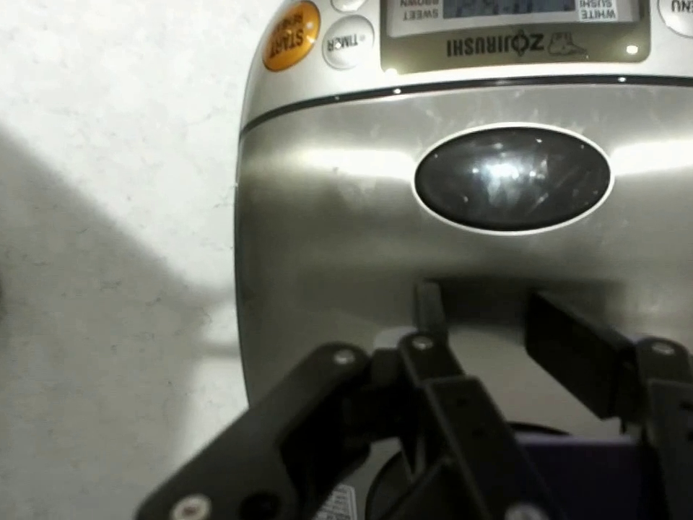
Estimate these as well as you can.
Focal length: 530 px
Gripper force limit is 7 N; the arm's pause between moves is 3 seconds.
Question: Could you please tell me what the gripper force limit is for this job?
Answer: It is 7 N.

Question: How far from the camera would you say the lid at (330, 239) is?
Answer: ~17.5 centimeters

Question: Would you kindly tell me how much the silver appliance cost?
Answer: I'm sorry, but I can't tell the appliance's price from this photo.

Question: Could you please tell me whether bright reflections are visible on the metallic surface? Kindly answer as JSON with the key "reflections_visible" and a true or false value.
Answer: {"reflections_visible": true}

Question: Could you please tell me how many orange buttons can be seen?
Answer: There is one orange button in view.

